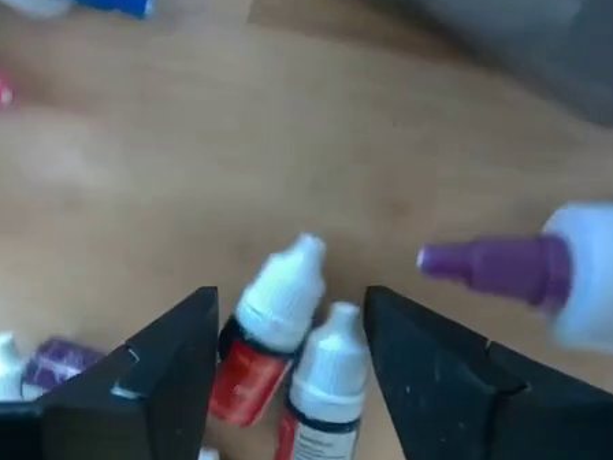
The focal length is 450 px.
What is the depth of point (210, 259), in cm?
12.1
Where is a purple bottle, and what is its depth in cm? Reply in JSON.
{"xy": [62, 358], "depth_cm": 12.0}
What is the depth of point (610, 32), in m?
0.094
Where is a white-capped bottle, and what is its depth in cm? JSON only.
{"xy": [318, 440], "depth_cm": 10.5}
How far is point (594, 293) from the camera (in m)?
0.078
